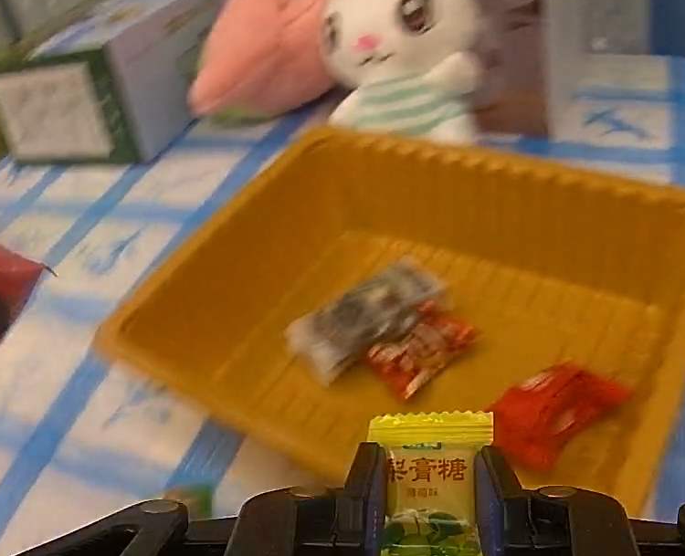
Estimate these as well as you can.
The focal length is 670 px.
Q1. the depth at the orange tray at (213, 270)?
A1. 38.8 cm

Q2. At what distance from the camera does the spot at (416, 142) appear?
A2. 40.9 cm

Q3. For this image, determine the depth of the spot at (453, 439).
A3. 13.4 cm

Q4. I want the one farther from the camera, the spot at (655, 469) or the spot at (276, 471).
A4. The spot at (276, 471)

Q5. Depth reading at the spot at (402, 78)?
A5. 45.0 cm

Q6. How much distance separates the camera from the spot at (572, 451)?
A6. 29.9 cm

